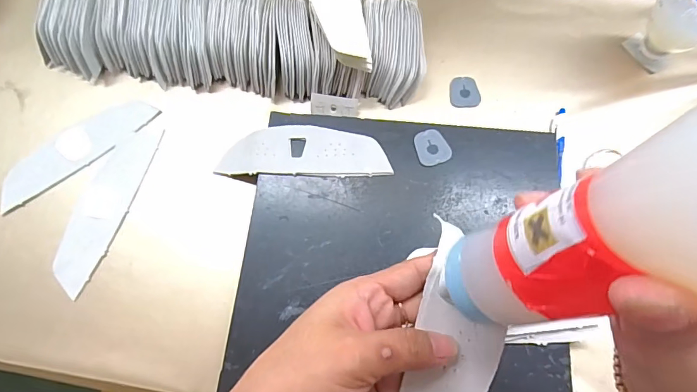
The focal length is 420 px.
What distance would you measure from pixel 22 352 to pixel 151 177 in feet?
0.667

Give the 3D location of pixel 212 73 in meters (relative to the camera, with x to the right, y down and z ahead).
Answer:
(-0.154, -0.139, 0.478)

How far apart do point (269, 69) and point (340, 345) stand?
350 mm

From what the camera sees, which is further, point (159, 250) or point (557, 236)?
point (159, 250)

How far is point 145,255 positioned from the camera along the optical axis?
0.429 m

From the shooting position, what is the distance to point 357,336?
20.2cm

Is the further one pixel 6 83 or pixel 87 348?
pixel 6 83

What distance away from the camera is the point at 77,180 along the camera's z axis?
45.4cm

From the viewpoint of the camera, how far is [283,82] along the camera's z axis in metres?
0.472

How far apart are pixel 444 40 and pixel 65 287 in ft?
1.615

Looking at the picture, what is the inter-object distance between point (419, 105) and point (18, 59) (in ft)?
1.592

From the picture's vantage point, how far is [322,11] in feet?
1.462

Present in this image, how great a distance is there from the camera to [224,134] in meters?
0.473

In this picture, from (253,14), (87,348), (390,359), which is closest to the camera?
(390,359)

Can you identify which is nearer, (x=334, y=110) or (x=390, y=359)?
(x=390, y=359)

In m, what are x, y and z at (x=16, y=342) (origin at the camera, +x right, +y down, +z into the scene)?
(-0.320, 0.141, 0.404)

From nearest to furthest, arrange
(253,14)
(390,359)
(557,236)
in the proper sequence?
(557,236) < (390,359) < (253,14)

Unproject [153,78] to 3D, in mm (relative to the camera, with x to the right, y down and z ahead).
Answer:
(-230, -138, 495)

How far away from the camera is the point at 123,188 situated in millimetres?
453

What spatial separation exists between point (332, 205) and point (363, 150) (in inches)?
2.64

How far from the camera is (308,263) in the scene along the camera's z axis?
40.1 cm

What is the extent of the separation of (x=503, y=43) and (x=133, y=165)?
44.3 centimetres

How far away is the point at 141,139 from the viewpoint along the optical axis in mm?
470
